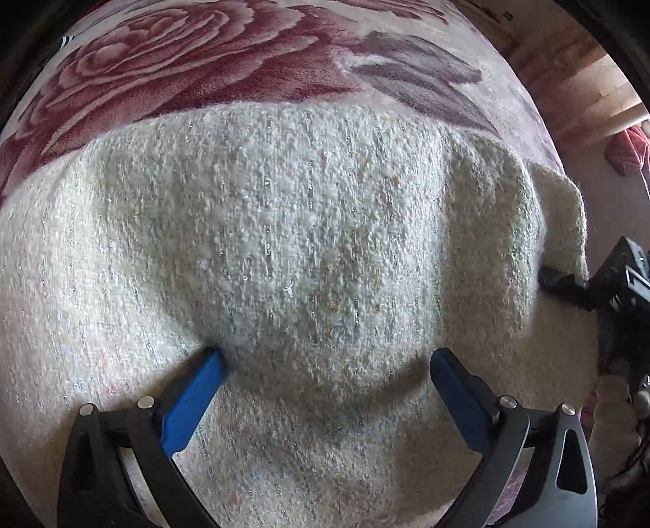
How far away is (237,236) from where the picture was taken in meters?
0.081

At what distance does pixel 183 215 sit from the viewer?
3.03 inches

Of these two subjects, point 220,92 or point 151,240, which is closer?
point 151,240

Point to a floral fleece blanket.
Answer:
(195, 69)

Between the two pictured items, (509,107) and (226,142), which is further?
(509,107)

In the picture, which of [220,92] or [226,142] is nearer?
[226,142]

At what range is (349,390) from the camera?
0.095 m

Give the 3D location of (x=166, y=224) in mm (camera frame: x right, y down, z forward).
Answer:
(-59, -19, 77)

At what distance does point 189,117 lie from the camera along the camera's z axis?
70 mm

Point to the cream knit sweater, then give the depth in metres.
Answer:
[309,243], 0.088 metres

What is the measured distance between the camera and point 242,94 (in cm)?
12.1

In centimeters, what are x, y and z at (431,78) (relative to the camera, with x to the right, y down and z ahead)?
(9.9, -18.6, 16.5)

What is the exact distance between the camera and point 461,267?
10.7 centimetres

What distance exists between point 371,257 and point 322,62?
165mm

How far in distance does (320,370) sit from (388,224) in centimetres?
6.2

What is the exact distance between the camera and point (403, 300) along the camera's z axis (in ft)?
0.321

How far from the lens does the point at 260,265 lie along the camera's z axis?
0.086 m

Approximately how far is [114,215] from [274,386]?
0.096m
